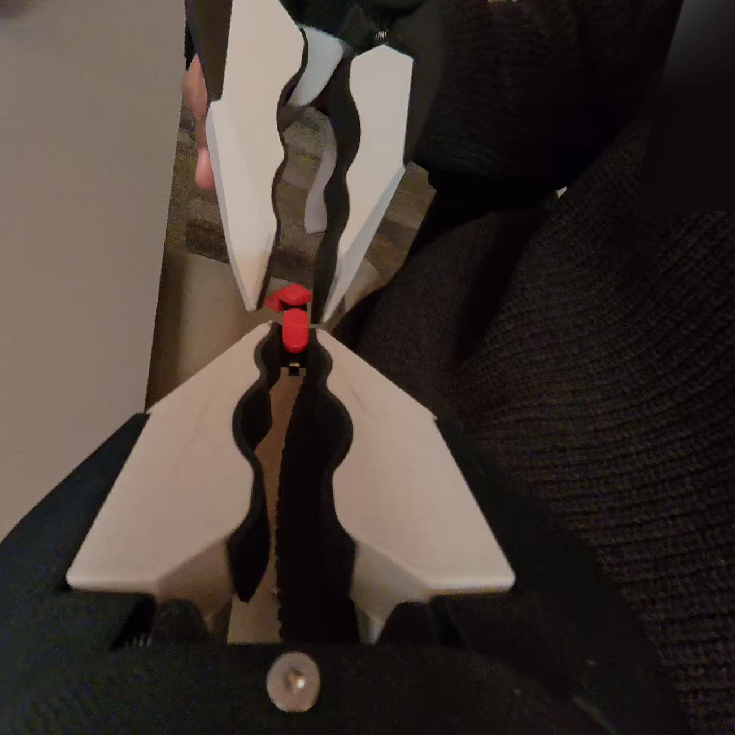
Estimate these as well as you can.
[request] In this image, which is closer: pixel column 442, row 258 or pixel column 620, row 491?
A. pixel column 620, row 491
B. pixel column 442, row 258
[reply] A
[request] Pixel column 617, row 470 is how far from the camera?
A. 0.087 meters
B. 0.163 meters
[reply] B
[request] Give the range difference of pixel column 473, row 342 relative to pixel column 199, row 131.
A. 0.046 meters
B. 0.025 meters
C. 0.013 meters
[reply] A
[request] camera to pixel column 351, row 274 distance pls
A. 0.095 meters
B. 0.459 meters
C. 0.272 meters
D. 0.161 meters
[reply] D
